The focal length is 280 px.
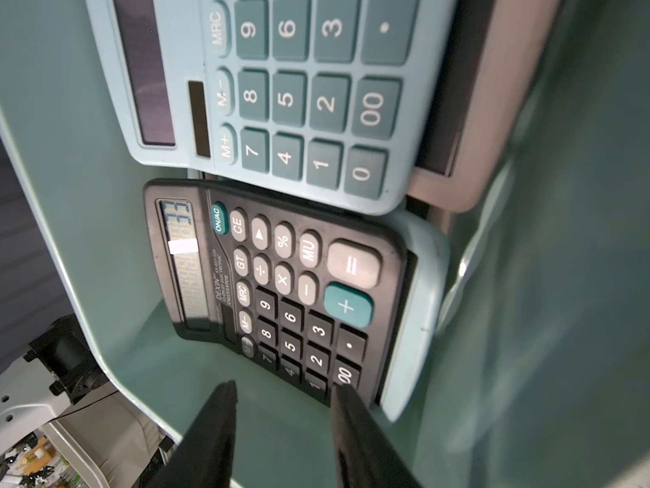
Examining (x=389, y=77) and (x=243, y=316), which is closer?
(x=389, y=77)

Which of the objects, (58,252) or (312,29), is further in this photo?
(58,252)

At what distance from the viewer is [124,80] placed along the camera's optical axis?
0.126m

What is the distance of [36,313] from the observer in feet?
1.646

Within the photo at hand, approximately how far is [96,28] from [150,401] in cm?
19.7

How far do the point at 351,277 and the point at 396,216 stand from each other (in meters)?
0.032

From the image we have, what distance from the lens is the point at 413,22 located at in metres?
0.088

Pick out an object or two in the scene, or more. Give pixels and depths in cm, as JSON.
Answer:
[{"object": "storage box", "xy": [69, 206], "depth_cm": 13.3}, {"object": "black calculator", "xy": [278, 295], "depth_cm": 15.9}]

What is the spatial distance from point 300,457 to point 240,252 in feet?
0.366

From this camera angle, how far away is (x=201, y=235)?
0.534ft

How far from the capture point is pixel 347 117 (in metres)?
0.107

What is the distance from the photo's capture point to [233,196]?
142 mm

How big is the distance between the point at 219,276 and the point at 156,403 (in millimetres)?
87

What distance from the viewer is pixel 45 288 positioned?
0.504m

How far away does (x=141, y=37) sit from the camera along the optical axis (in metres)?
0.118

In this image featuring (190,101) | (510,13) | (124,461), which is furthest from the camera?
(124,461)

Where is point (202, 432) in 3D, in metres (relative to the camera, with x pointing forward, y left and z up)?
(0.072, 0.033, -0.046)

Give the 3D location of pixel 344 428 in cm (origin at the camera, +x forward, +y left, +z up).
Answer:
(8.6, -0.5, -5.0)
